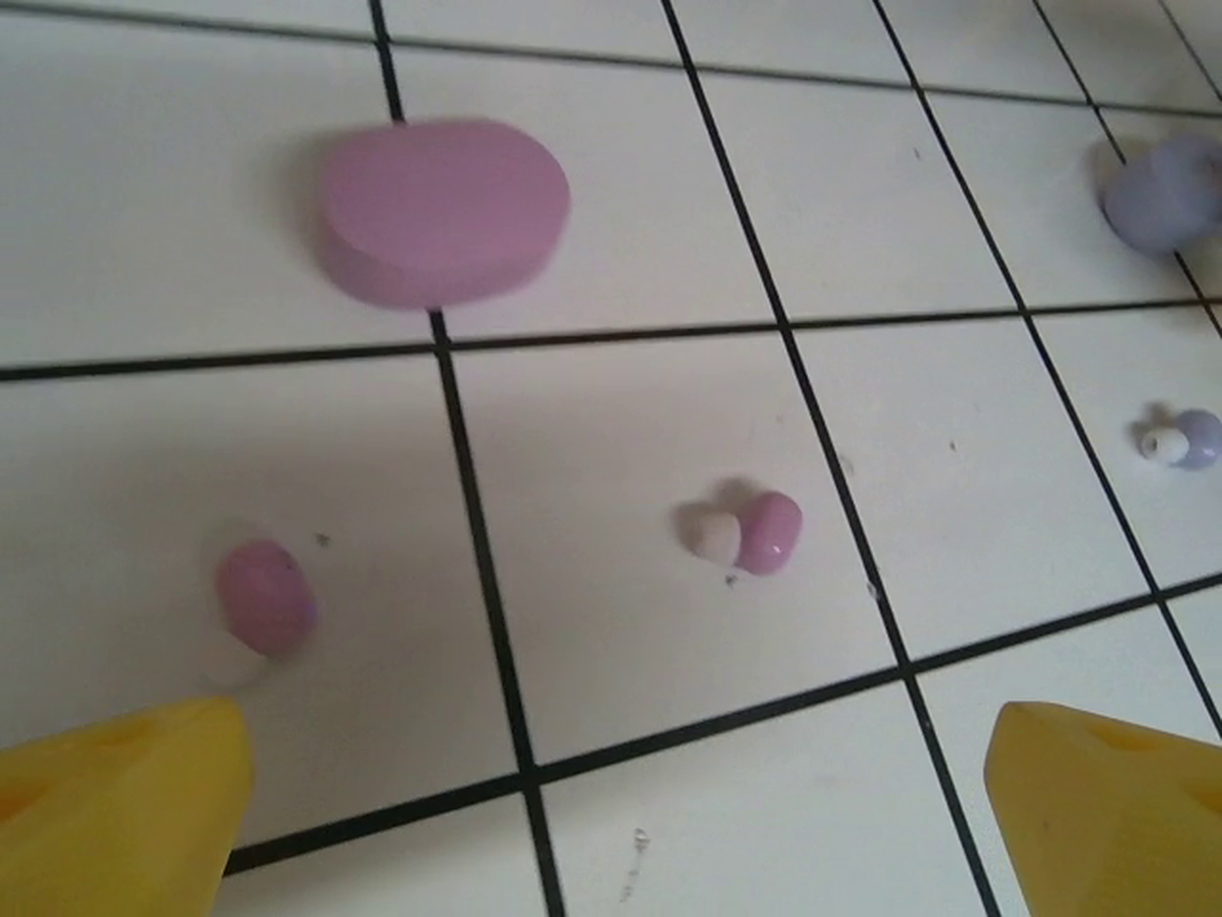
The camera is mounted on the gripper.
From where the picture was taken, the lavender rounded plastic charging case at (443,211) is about 0.169 m away.
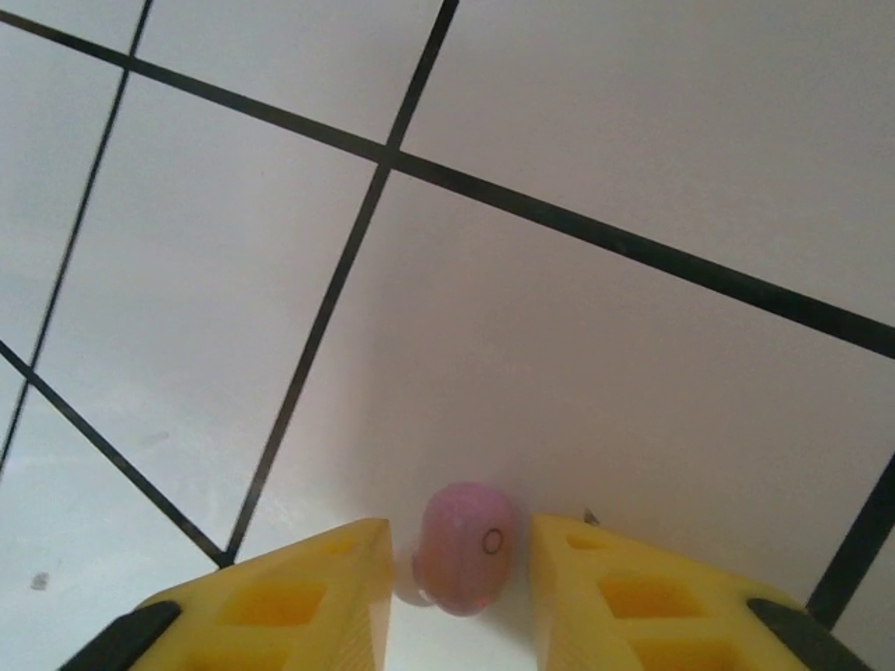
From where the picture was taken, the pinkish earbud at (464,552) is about 0.090 m away.
